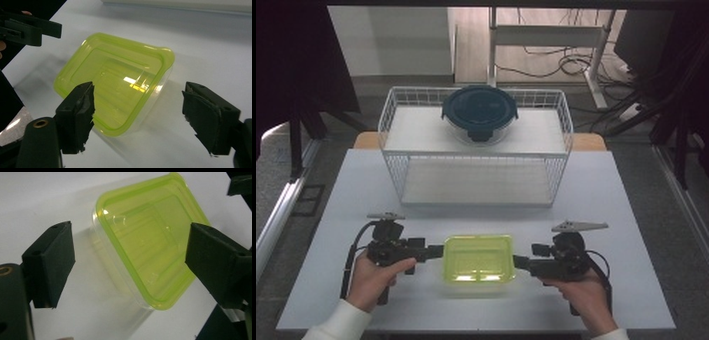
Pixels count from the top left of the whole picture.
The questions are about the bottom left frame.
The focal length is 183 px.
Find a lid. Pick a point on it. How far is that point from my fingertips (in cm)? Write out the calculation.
Where the fingertips would meet: at (126, 231), depth ≈ 10.8 cm
Lid: at (150, 237), depth ≈ 24.0 cm
Ahead = object depth - fingertip depth = 24.0 - 10.8 = 13.2 cm
Right of the fingertips ≈ 3.8 cm
Down from the fingertips ≈ 0.2 cm
Straight-line distance = sqrt(ahead^2 + right^2 + down^2) = sqrt(13.2^2 + 3.8^2 + 0.2^2) = 13.7 cm
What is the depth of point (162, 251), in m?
0.242
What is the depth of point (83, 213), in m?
0.195
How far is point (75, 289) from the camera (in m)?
0.162
